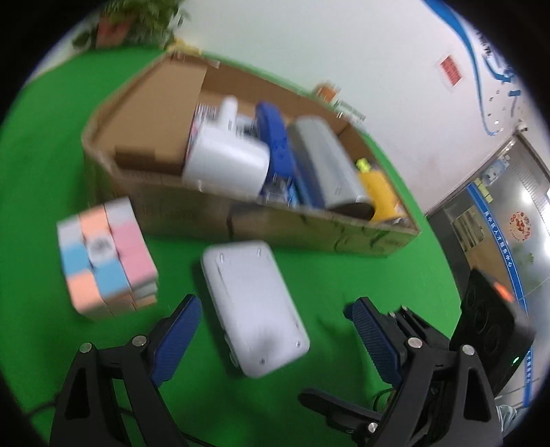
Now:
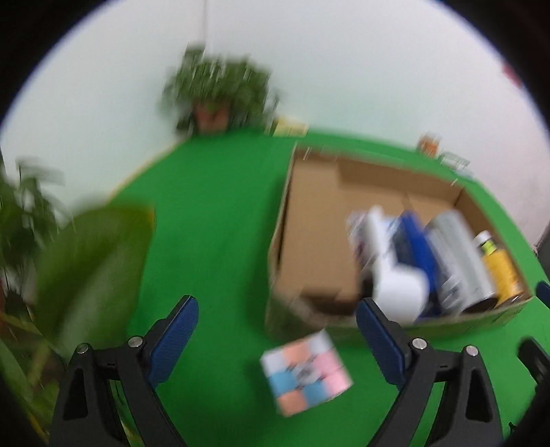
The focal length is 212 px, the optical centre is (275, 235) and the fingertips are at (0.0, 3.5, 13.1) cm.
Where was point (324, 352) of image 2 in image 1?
[126, 222]
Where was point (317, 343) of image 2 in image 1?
[119, 209]
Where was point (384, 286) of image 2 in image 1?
[207, 139]
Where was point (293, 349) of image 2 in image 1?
[91, 214]
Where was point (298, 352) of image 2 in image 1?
[94, 217]
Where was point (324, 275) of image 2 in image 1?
[147, 138]
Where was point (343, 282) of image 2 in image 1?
[166, 146]
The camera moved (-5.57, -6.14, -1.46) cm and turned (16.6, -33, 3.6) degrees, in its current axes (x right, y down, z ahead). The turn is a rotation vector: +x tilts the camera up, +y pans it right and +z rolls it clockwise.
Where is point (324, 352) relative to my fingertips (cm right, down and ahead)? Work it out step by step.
Same point in image 1: (126, 222)
Lens distortion: too large to triangulate
Depth ≈ 14.2 cm
Right of the camera ≈ 3.7 cm
Down from the camera ≈ 9.0 cm
From the fingertips = (right, down, depth) - fingertips = (3.7, 9.0, 14.2) - (0.0, 3.5, 13.1) = (3.7, 5.5, 1.1) cm
Would closing now pinch that exact spot? no
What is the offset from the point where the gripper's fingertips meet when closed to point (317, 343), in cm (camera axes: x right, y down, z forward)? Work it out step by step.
Same point in image 1: (119, 209)
Lens distortion: too large to triangulate
Depth ≈ 14.8 cm
Right of the camera ≈ 3.2 cm
Down from the camera ≈ 8.4 cm
From the fingertips = (right, down, depth) - fingertips = (3.2, 8.4, 14.8) - (0.0, 3.5, 13.1) = (3.2, 4.9, 1.7) cm
Would closing now pinch that exact spot? no
